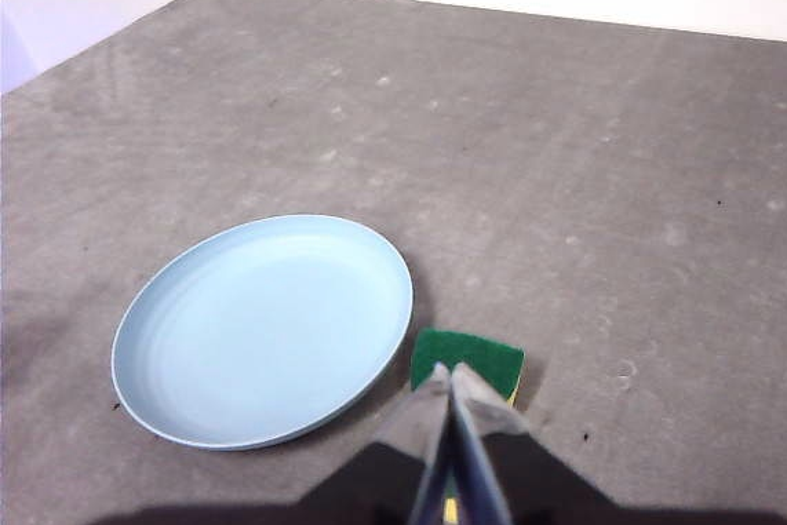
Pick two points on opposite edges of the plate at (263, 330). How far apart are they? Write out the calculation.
Actual span ≈ 19.5 cm
Opposite edges: (111, 374), (413, 292)
Span in pixels = √((413 − 111)² + (374 − 292)²) = 313 px
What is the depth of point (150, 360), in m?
0.414
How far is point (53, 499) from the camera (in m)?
0.361
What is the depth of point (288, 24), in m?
0.808
